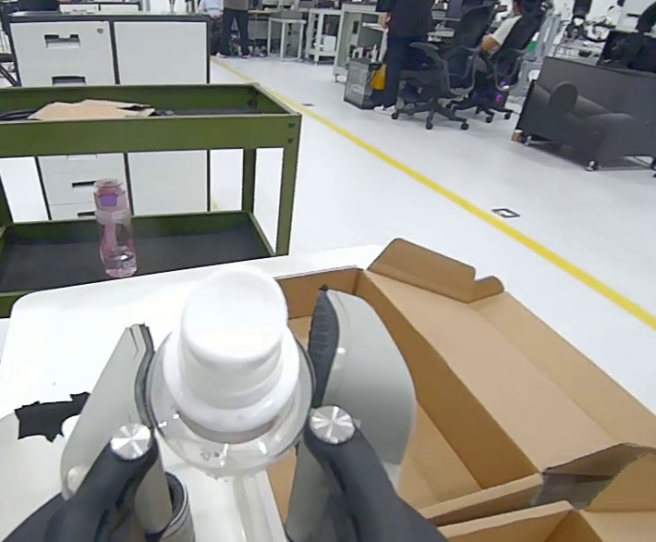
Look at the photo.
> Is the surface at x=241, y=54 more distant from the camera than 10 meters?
No.
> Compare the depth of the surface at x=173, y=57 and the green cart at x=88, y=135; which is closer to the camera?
green cart at x=88, y=135
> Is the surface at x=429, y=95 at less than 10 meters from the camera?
Yes.
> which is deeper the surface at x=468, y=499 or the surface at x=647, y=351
surface at x=647, y=351
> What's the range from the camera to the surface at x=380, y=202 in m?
2.62
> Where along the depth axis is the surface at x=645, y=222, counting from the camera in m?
2.79
